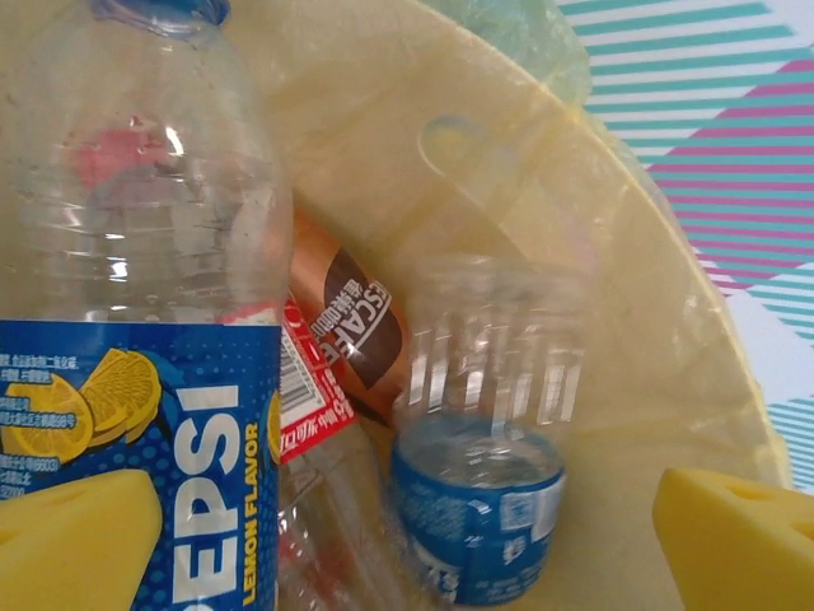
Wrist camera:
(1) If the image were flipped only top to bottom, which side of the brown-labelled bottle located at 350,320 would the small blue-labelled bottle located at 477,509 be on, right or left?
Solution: Right.
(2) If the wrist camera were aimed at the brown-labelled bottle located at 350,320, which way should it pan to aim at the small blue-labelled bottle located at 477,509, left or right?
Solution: Right.
